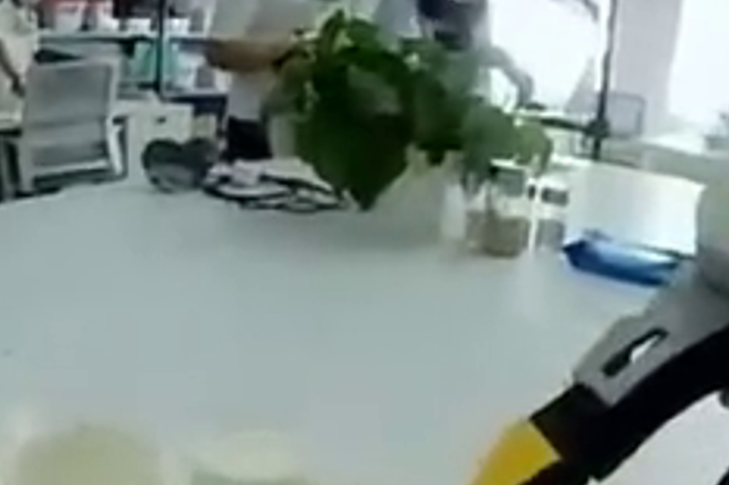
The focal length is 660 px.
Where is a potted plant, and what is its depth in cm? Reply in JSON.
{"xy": [392, 117], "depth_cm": 78.5}
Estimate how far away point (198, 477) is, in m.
0.247
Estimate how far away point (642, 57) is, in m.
5.346
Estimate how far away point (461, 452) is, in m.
0.435
